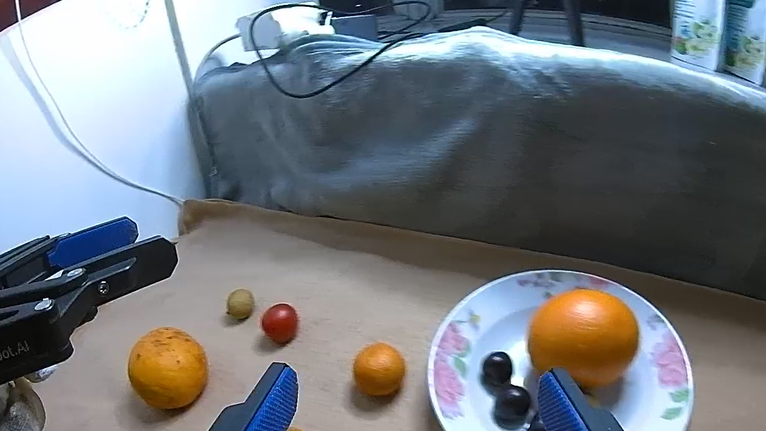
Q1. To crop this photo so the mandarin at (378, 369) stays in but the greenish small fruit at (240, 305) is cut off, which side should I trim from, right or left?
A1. left

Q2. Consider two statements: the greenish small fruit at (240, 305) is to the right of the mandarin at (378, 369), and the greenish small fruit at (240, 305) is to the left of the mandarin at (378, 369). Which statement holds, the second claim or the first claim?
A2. the second claim

